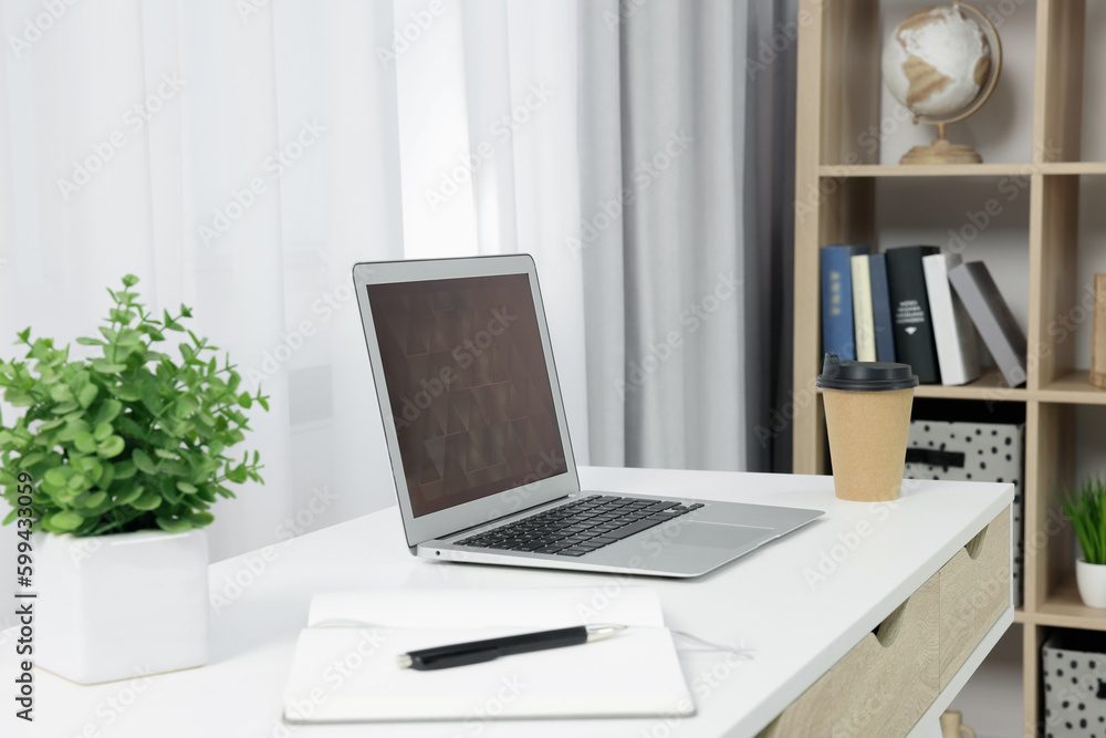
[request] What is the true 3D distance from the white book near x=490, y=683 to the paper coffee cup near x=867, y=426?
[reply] around 0.54 m
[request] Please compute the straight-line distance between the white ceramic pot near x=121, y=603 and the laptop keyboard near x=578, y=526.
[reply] around 0.42 m
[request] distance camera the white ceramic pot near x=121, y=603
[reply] around 0.98 m
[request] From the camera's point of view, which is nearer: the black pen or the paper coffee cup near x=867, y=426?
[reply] the black pen
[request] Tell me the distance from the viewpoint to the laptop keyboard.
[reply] around 1.30 m
